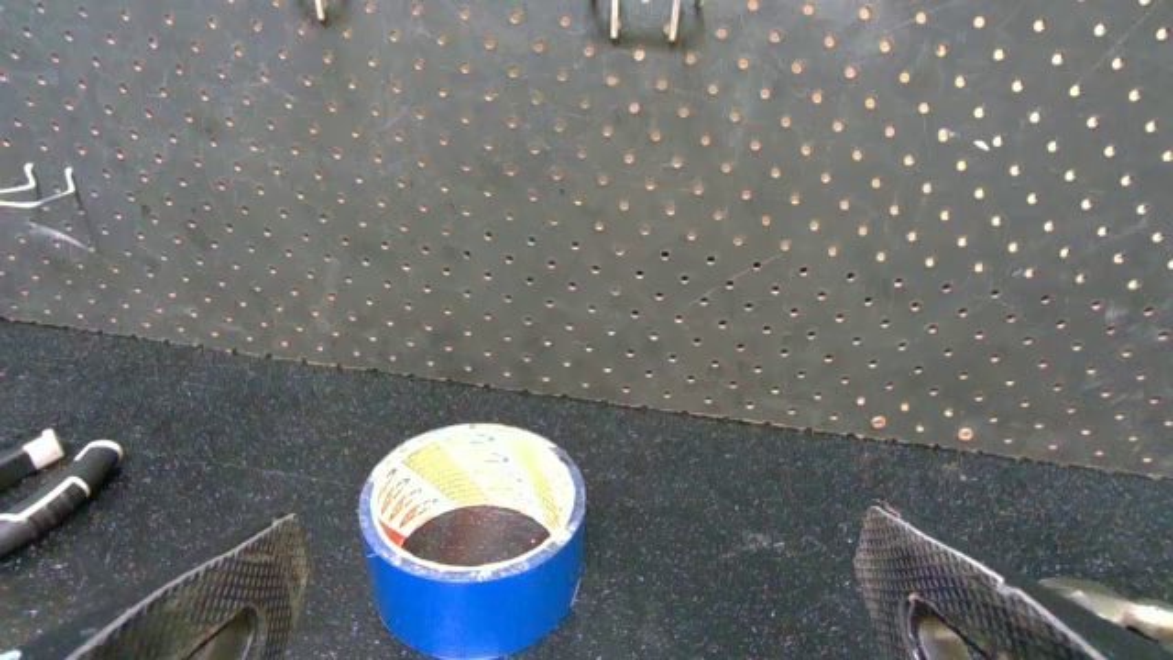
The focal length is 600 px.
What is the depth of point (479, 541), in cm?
27.7
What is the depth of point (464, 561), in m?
0.267
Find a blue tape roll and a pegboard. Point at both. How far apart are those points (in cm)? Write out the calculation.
Blue tape roll: at (459, 611), depth: about 21.6 cm
Pegboard: at (796, 219), depth: about 32.3 cm
Gap across the image: about 22.8 cm
Depth gap = 32.3 - 21.6 = 10.7 cm
Total distance = sqrt(gap across the image^2 + depth gap^2) = sqrt(22.8^2 + 10.7^2) = 25.2 cm
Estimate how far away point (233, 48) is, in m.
0.337
